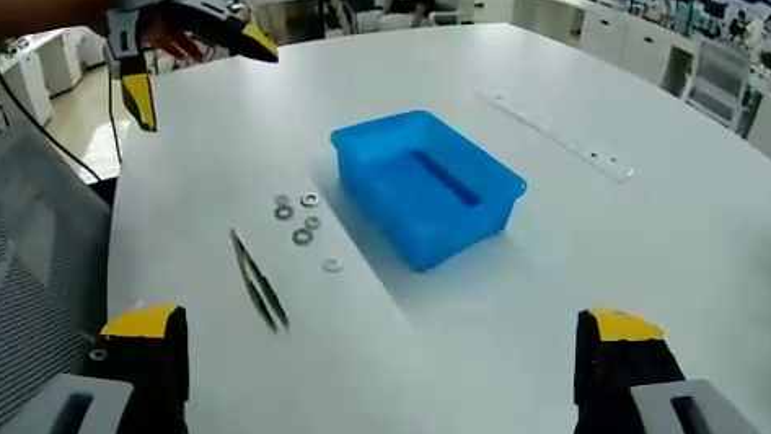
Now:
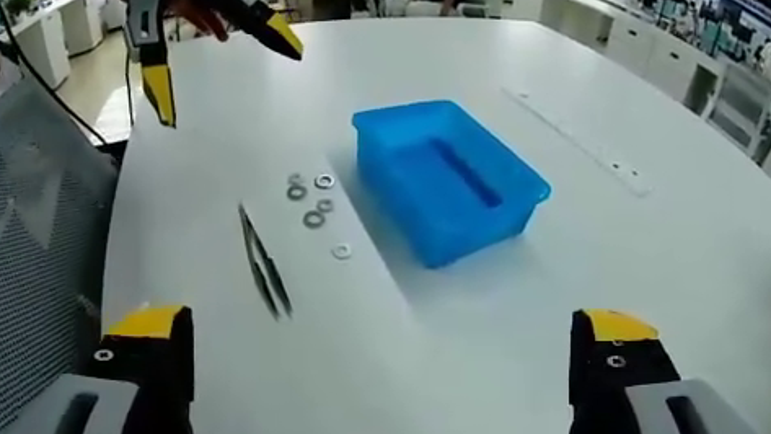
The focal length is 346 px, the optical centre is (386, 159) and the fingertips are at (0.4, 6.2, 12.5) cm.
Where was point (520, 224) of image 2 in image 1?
[502, 221]
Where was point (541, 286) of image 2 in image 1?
[529, 280]
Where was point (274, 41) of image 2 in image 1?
[251, 49]
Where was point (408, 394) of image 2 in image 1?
[406, 393]
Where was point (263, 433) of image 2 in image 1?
out of view
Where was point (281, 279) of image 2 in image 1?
[276, 295]
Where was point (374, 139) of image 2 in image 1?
[353, 154]
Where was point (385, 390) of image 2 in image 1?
[384, 392]
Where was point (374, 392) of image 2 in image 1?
[373, 394]
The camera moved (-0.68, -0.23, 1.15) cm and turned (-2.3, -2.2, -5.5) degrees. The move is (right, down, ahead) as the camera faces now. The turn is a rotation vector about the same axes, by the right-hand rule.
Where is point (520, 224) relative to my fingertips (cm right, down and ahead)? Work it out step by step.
In image 1: (502, 221)
Lens distortion: too large to triangulate
Depth by eye ≈ 28.1 cm
Right of the camera ≈ 11.7 cm
Down from the camera ≈ 5.7 cm
Offset = (right, down, depth) - fingertips = (11.7, 5.7, 28.1) - (0.4, 6.2, 12.5) = (11.3, -0.5, 15.6) cm
Between the fingers? no
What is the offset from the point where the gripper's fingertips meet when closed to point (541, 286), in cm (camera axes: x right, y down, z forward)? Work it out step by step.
In image 1: (529, 280)
Lens distortion: too large to triangulate
Depth by eye ≈ 25.1 cm
Right of the camera ≈ 12.9 cm
Down from the camera ≈ 10.5 cm
Offset = (right, down, depth) - fingertips = (12.9, 10.5, 25.1) - (0.4, 6.2, 12.5) = (12.5, 4.3, 12.6) cm
Between the fingers? no
